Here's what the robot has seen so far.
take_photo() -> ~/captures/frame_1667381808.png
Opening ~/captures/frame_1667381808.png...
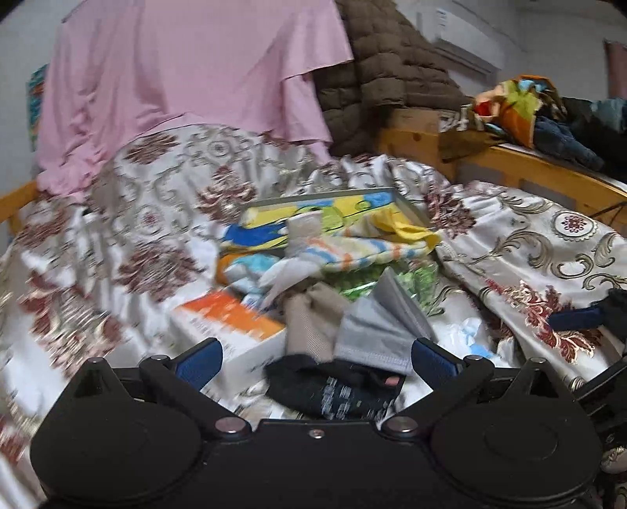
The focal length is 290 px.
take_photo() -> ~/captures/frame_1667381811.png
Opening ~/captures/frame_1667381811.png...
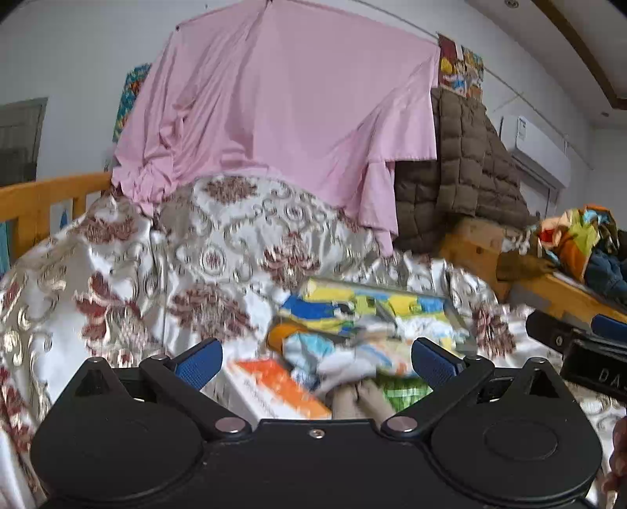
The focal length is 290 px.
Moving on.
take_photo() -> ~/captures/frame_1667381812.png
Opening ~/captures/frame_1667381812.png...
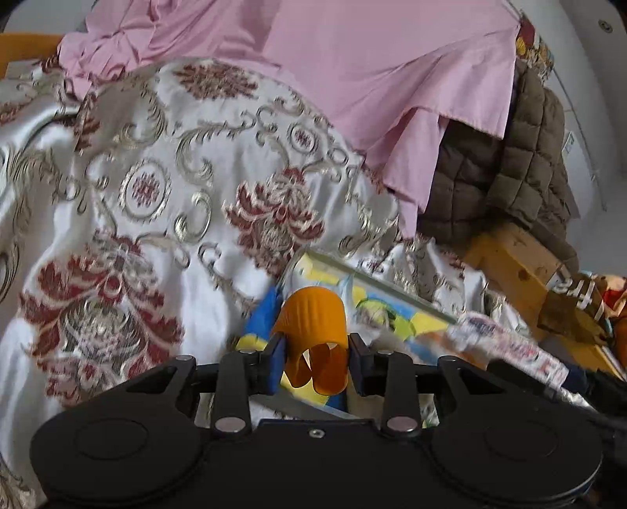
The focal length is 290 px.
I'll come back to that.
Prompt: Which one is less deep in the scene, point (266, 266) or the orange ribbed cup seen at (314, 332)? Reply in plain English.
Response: Weighing point (266, 266) against the orange ribbed cup seen at (314, 332) for camera distance, the nearer is the orange ribbed cup seen at (314, 332).

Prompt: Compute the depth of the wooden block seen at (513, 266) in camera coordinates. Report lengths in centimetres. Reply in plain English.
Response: Relative to the camera, the wooden block seen at (513, 266) sits at a depth of 58.4 centimeters.

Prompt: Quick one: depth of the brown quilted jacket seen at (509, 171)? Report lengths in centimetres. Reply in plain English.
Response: The depth at the brown quilted jacket seen at (509, 171) is 57.9 centimeters.

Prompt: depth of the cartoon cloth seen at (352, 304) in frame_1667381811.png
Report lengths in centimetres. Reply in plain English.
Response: Measured from the camera, the cartoon cloth seen at (352, 304) in frame_1667381811.png is 66.1 centimeters away.

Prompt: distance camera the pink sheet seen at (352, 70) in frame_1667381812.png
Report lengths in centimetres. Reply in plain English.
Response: From the lens, the pink sheet seen at (352, 70) in frame_1667381812.png is about 75.9 centimeters away.

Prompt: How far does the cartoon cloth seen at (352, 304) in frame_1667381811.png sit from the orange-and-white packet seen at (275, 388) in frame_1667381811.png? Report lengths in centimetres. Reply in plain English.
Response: The cartoon cloth seen at (352, 304) in frame_1667381811.png lies at a distance from the orange-and-white packet seen at (275, 388) in frame_1667381811.png of about 38.4 centimeters.

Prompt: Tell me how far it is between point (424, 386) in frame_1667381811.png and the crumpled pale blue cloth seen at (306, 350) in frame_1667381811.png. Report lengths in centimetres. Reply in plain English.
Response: The estimated distance from the crumpled pale blue cloth seen at (306, 350) in frame_1667381811.png to point (424, 386) in frame_1667381811.png is 16.6 centimeters.

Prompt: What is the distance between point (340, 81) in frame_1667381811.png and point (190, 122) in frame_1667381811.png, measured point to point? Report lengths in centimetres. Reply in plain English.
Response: Point (340, 81) in frame_1667381811.png and point (190, 122) in frame_1667381811.png sit about 66.6 centimeters from each other.

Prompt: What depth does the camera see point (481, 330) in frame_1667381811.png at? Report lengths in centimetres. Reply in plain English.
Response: The distance from the camera to point (481, 330) in frame_1667381811.png comes out to 49.5 centimeters.

